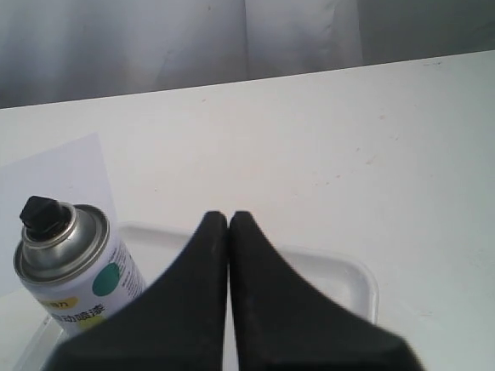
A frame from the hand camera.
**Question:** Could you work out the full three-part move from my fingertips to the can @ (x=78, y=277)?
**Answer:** Left 8.1 cm, down 7.7 cm, forward 9.7 cm.

